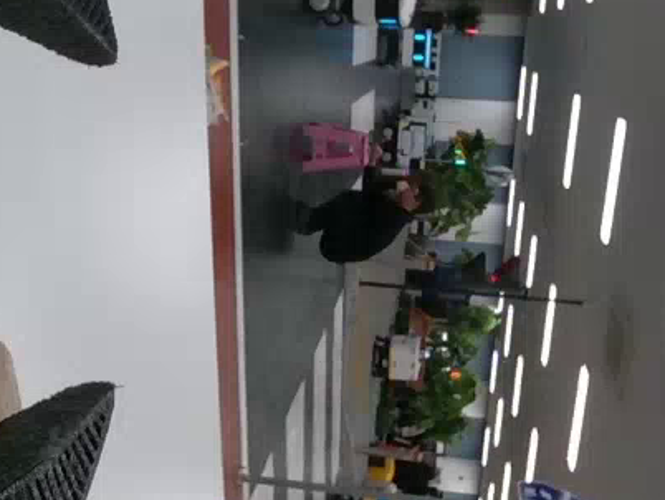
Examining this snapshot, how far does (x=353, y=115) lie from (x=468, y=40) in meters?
4.23

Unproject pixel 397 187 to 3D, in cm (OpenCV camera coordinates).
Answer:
(47.2, -44.6, 462.9)

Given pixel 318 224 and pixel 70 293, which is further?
pixel 318 224

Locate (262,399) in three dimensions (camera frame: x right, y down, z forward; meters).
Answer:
(-0.433, 0.935, 4.145)

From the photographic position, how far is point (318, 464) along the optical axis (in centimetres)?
629.2

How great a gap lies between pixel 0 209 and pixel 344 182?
6.32 m

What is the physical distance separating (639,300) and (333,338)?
9.477 feet

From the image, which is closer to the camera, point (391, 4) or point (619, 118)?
point (391, 4)

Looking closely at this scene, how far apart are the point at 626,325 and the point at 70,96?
611.3 centimetres

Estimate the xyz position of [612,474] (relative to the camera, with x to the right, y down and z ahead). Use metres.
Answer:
(2.559, 2.046, 5.840)

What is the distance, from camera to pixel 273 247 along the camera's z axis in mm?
4125

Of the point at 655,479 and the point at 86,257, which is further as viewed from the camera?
the point at 655,479

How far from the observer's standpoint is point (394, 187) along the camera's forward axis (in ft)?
15.22

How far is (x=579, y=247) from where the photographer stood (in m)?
7.80

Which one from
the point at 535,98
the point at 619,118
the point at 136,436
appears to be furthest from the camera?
the point at 535,98

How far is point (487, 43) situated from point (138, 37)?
10.33m

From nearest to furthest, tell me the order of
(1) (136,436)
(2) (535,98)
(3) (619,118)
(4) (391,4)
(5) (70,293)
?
1. (5) (70,293)
2. (1) (136,436)
3. (4) (391,4)
4. (3) (619,118)
5. (2) (535,98)

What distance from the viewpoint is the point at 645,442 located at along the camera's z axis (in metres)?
5.03

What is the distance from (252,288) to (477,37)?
7704 mm

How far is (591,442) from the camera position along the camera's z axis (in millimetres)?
6705

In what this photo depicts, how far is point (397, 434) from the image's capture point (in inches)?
439.24

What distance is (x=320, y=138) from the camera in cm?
465.1

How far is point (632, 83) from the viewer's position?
5.90 meters
